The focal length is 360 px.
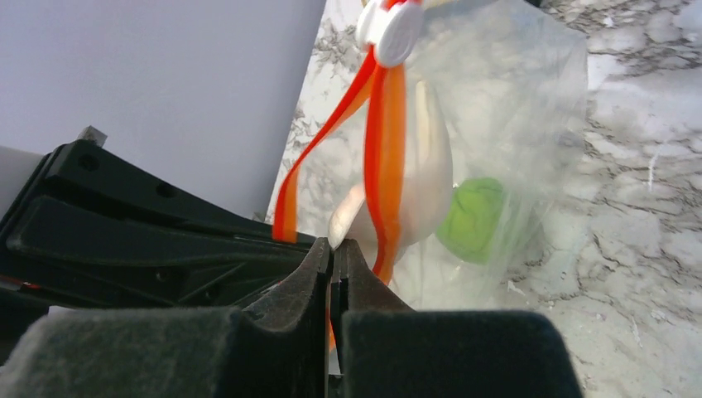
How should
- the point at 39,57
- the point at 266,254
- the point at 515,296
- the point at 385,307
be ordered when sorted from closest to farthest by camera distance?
the point at 385,307 → the point at 266,254 → the point at 515,296 → the point at 39,57

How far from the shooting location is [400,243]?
160mm

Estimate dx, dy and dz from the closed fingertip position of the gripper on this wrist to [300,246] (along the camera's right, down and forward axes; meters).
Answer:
(-0.019, 0.003, 0.022)

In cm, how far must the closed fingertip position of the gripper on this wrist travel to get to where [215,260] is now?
5.9

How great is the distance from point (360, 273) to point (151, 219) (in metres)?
0.11

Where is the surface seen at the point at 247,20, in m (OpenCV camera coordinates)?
(-0.176, -0.301, 0.592)

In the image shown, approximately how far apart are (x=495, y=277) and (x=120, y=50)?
585 mm

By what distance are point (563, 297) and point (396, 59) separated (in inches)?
10.15

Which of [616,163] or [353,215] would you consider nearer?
[353,215]

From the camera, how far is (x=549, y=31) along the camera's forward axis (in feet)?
1.00

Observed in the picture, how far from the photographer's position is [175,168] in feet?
2.04

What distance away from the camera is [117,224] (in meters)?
0.15

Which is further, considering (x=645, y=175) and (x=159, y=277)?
(x=645, y=175)

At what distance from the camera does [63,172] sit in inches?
5.71

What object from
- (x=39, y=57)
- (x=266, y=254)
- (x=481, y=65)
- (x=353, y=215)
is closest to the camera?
(x=353, y=215)

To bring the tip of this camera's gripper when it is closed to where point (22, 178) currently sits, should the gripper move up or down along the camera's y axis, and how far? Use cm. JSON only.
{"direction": "up", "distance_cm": 2.8}

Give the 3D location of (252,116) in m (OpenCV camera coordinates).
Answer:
(-0.185, -0.156, 0.658)

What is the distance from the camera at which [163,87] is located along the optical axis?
0.56 metres

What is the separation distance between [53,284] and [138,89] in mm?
499

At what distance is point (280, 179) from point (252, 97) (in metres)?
0.16

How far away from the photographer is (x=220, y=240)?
0.16 meters

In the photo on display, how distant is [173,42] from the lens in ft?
1.80

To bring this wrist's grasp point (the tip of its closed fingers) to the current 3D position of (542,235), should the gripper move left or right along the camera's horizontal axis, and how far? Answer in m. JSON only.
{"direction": "right", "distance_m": 0.164}

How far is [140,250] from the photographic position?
0.15 metres

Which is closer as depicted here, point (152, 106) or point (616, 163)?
point (616, 163)

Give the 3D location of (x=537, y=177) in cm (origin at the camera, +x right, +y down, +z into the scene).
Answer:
(15.6, -2.1, 30.3)

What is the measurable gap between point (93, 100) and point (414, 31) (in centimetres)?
59.2
